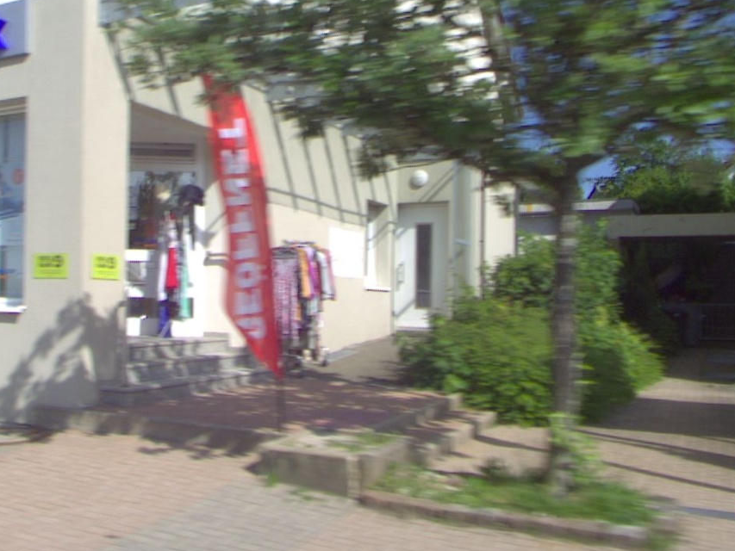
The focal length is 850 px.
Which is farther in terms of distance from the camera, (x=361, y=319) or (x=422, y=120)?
(x=361, y=319)

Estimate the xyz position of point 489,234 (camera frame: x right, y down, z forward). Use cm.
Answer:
(211, -71, 1588)

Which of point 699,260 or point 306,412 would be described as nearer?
point 306,412

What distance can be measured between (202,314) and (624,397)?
5.46 meters

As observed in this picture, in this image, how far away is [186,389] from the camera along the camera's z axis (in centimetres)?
839

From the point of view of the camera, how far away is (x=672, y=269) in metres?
28.2

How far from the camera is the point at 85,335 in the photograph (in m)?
7.33

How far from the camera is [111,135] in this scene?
304 inches

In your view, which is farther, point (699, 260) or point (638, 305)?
point (699, 260)

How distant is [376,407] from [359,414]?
55cm

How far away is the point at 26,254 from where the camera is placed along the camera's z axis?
7615mm

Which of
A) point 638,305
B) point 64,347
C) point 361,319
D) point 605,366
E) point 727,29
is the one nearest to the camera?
point 727,29

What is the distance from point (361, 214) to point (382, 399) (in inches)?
209

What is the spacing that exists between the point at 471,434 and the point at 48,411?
3.95m

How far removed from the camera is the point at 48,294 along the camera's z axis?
743 cm

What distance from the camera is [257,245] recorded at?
6.10m

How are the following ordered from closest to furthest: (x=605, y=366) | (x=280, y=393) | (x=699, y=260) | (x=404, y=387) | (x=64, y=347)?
(x=64, y=347), (x=280, y=393), (x=404, y=387), (x=605, y=366), (x=699, y=260)

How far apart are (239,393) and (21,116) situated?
3619 mm

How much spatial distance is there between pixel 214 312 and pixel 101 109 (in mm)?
3519

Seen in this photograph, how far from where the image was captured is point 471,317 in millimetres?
10803

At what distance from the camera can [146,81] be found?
5.34m

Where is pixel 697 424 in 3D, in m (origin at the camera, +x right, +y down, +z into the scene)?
(3.51, 1.57, 10.10)

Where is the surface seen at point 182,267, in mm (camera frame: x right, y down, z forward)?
(-2189, -94, 9782)
